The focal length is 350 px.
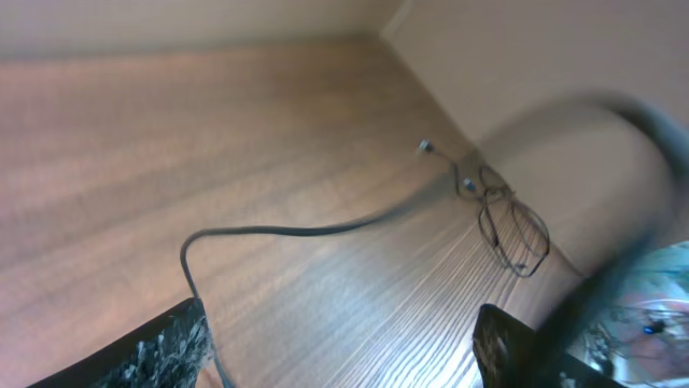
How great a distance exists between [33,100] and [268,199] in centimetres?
28.7

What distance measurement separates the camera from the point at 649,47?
2.034ft

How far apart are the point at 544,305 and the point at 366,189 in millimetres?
441

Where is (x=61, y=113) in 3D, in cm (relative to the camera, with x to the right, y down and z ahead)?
(-32.7, -9.4, 39.8)

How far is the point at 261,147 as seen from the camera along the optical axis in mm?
527

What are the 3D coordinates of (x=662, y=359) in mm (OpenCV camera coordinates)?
(1862, 963, 2030)

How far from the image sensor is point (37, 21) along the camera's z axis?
0.388 metres

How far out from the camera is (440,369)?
0.490m

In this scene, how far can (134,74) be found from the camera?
47.5 cm

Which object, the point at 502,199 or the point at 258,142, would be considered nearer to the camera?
the point at 258,142

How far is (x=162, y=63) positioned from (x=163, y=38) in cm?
3.8

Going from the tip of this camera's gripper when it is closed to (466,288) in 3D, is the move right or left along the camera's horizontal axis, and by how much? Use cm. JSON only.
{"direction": "right", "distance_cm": 21.0}

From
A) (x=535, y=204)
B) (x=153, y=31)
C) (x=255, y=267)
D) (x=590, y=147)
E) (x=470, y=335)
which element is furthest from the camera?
(x=535, y=204)

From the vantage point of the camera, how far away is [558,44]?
2.304 feet

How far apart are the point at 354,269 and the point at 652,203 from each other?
0.644 metres

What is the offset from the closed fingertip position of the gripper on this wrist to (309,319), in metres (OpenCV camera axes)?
(-0.043, 0.119, 0.332)

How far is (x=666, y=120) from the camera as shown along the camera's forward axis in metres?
0.640

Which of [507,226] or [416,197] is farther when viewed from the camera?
[507,226]

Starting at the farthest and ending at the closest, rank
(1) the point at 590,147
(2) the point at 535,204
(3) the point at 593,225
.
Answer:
(2) the point at 535,204 → (3) the point at 593,225 → (1) the point at 590,147

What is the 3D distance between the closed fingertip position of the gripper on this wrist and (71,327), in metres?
0.335

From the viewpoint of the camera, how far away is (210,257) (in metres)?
0.404

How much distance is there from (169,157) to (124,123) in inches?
2.70

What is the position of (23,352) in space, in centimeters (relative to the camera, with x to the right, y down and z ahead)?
(-26.6, 13.0, 28.6)

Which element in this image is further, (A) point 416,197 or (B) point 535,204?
(B) point 535,204

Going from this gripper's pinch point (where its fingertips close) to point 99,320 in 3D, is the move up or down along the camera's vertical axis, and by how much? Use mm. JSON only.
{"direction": "down", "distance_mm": 83}

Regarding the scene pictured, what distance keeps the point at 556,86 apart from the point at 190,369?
85.1 centimetres

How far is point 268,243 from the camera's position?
0.452 m
